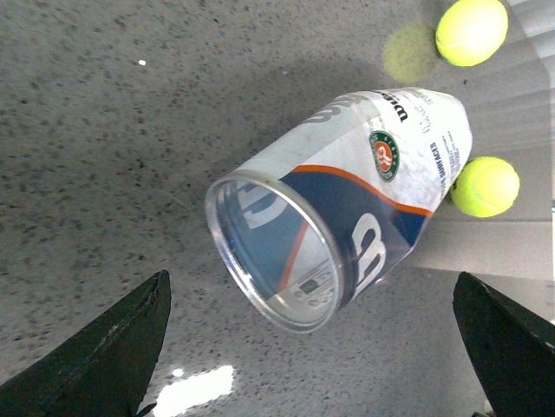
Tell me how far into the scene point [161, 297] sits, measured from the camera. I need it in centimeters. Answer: 9.4 centimeters.
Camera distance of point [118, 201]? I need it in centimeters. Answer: 13.9 centimeters.
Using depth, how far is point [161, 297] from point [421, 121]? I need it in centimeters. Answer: 16.7 centimeters.
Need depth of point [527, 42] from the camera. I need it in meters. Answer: 0.695 meters.
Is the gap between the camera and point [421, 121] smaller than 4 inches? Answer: No.
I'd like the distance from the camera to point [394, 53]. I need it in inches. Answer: 12.4 inches.
